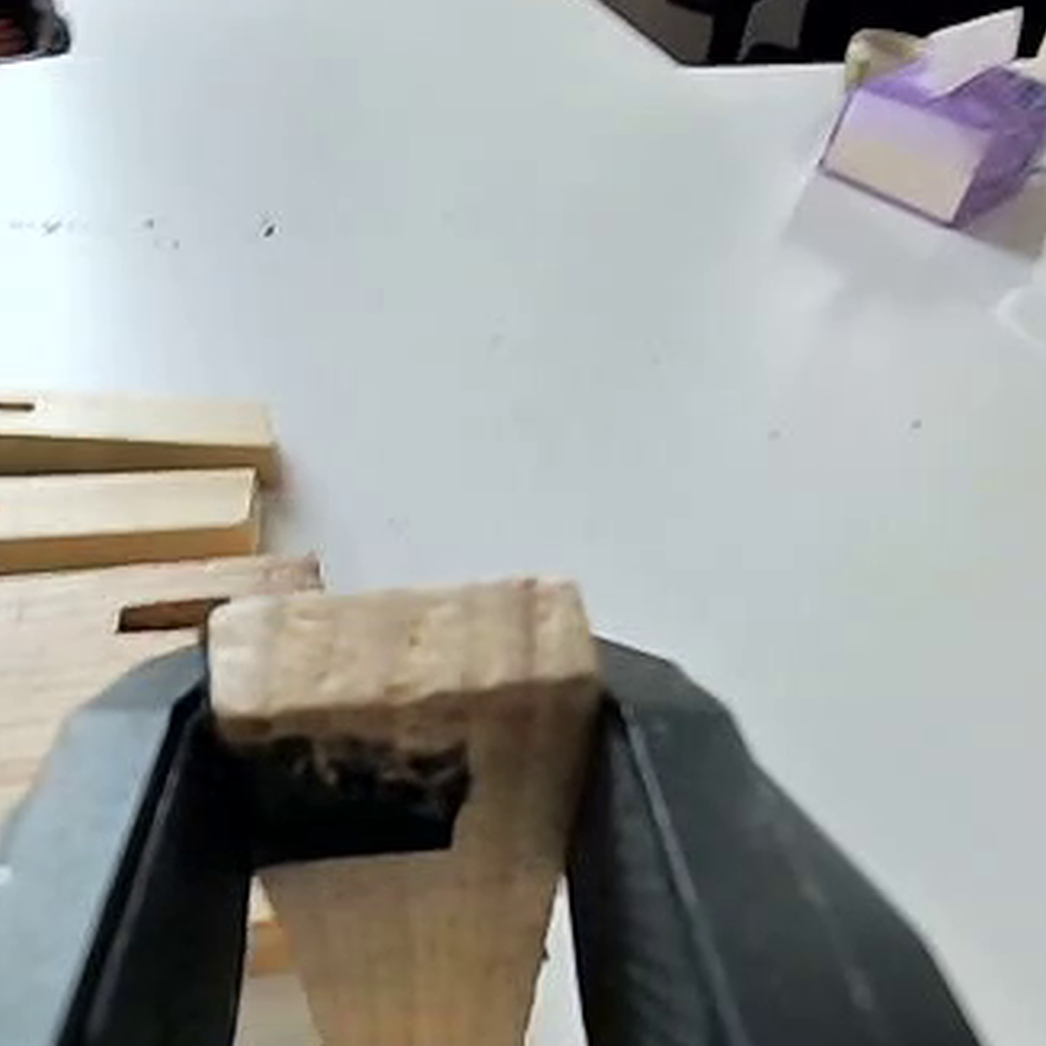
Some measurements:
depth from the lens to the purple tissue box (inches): 22.9
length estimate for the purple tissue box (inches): 4.9
